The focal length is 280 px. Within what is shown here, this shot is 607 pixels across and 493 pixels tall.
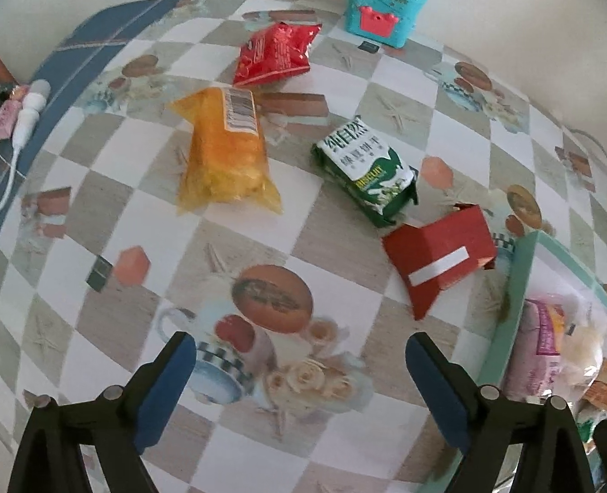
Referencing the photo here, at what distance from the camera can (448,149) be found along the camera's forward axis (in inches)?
8.17

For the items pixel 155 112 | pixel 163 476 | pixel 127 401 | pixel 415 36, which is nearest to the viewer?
pixel 127 401

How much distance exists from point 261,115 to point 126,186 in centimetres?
12.2

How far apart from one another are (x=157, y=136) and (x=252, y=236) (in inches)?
5.00

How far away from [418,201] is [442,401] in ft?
0.498

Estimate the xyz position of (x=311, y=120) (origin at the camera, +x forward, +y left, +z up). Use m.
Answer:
(0.207, -0.007, 0.101)

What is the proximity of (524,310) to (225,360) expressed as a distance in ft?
0.686

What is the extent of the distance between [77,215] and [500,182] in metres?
0.374

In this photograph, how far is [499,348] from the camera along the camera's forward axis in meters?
0.151

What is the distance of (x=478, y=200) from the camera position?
196mm

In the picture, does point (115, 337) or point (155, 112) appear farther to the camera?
point (155, 112)

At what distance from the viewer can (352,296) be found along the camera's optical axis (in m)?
0.172

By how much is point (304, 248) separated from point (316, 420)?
0.367ft

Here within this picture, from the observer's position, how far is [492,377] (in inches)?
5.60

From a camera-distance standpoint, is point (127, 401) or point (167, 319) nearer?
point (127, 401)

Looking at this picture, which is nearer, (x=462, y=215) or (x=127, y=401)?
(x=127, y=401)

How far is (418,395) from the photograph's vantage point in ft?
0.511

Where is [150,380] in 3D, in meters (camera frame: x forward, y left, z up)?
(0.070, 0.048, -0.042)

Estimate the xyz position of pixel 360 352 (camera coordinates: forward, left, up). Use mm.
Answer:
(163, -36, -66)

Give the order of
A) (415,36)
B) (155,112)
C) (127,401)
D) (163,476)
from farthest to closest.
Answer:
(415,36) > (155,112) > (163,476) > (127,401)

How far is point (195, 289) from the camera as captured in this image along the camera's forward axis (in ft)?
0.553

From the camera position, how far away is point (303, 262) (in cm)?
17.7

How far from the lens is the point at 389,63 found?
0.235 meters
